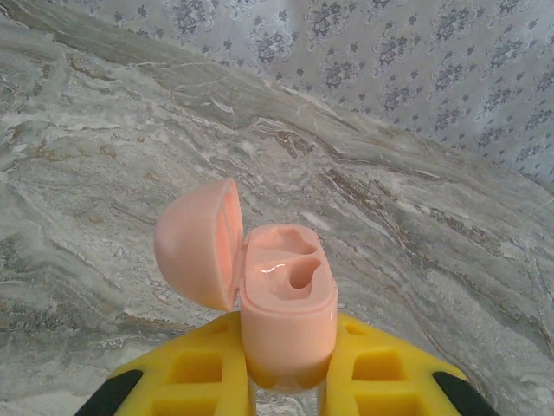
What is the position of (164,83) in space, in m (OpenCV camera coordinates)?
(-0.133, -0.143, 0.387)

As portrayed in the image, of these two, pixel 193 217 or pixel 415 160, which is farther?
pixel 415 160

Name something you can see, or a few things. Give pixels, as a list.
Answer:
- charging case (287, 299)

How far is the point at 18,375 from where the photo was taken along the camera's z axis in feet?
0.571

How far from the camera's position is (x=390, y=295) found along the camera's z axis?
0.322 metres

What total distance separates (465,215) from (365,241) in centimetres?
21.8

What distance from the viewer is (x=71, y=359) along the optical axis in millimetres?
188

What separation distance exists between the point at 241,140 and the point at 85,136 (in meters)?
0.154

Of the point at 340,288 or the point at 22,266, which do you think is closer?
the point at 22,266

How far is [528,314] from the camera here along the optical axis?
39.4cm

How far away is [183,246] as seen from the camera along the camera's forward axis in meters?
0.066

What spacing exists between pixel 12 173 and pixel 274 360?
26.8 centimetres

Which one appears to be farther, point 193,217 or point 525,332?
point 525,332

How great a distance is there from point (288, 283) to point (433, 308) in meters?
0.309

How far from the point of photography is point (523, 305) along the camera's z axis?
0.401 metres

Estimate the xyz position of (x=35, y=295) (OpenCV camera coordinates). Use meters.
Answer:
(-0.146, 0.052, 0.199)

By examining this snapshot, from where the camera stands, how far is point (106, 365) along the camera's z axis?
19.3 cm

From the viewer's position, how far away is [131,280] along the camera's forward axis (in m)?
0.229
